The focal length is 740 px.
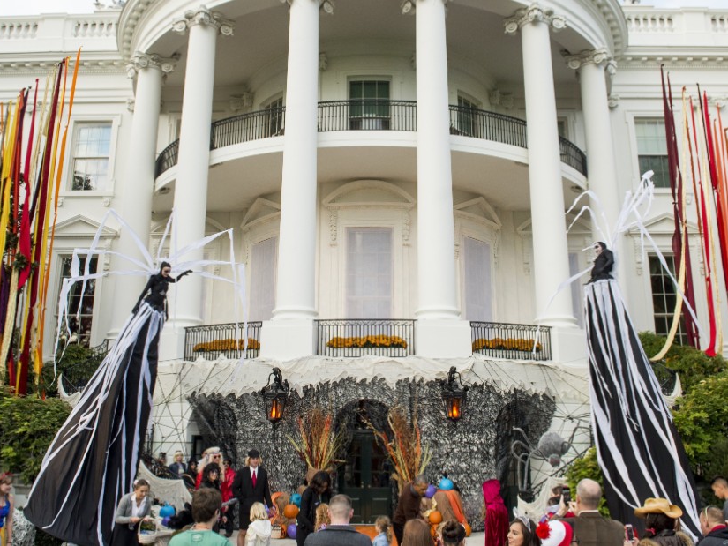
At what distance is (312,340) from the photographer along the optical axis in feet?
44.2

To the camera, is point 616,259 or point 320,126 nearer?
point 616,259

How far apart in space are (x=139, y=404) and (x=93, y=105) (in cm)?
1715

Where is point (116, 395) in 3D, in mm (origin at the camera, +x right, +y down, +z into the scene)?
(-2126, 1056, 6415)

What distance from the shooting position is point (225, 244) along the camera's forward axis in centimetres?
1964

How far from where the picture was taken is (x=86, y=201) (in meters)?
20.7

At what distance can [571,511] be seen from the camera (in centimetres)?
595

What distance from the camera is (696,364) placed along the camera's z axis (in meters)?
15.4

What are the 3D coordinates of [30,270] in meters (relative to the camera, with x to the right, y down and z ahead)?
(-6.71, -0.05, 15.03)

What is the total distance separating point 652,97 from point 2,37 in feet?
63.3

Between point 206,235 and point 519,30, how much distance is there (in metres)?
9.01

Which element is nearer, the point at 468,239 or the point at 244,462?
the point at 244,462

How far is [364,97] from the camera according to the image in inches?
708

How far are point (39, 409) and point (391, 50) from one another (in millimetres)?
11440

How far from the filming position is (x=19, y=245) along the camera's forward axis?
49.4 ft

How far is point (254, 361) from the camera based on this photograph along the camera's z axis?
43.5ft

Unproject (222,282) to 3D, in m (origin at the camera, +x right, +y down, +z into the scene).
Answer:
(-3.50, 0.24, 18.48)

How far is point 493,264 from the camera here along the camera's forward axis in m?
18.5

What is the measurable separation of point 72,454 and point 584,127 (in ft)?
51.8

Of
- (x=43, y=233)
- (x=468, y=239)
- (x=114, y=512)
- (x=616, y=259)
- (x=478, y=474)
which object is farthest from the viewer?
(x=468, y=239)

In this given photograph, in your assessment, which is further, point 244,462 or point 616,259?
point 244,462

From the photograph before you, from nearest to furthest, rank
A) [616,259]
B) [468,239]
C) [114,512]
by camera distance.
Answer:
[114,512] < [616,259] < [468,239]

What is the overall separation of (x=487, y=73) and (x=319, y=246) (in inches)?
260
